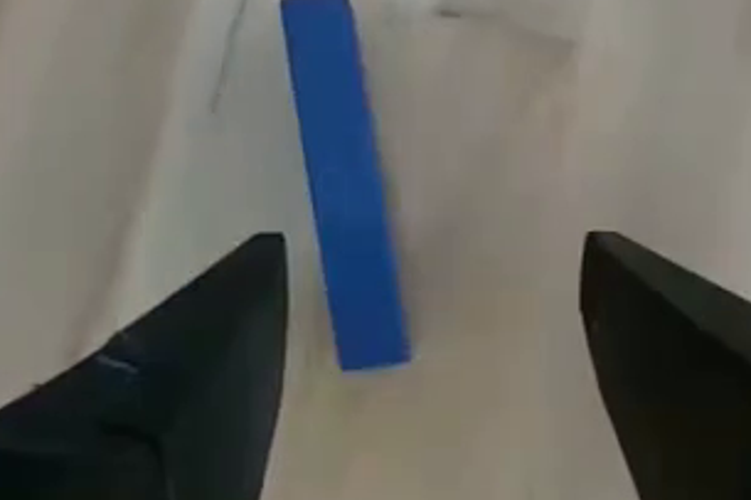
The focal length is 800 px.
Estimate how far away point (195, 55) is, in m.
0.18
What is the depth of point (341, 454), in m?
0.17
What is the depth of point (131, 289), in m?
0.18
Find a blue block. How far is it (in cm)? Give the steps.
Position in the image: (345, 181)
Edge pixels: (306, 186), (379, 174)
Apparent size = √((379 - 306)² + (186 - 174)²) = 74 px
Real size ≈ 1.4 cm
Depth = focal length × real size / apparent size = 800 × 1.4 / 74 = 15.1 cm
